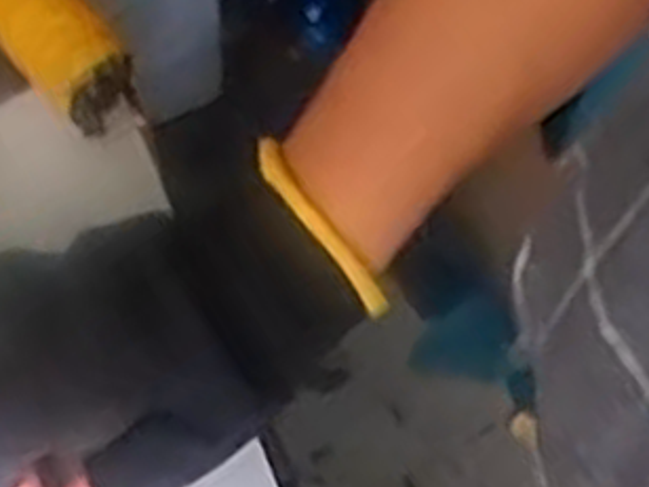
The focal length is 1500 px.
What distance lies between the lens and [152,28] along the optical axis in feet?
4.580

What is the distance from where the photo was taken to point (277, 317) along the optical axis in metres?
0.491

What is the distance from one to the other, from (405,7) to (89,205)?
17.5 cm

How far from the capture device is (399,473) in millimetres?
1340

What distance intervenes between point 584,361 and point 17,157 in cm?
36.6

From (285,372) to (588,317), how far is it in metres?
0.242

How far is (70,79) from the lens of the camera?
0.557 meters

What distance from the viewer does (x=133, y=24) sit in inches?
54.05

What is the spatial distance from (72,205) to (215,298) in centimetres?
11.4

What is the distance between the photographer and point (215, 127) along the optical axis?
1.528m

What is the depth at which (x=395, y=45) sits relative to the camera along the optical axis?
0.462 metres

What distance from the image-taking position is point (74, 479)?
1.524ft

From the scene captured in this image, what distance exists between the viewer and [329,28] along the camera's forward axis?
1599 millimetres

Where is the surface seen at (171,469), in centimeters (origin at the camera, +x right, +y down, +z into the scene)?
(-4.8, 7.1, 47.3)

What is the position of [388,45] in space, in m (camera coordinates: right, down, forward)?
(0.019, -0.061, 0.463)

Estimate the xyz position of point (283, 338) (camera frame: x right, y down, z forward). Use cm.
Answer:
(-1.4, 3.1, 48.9)
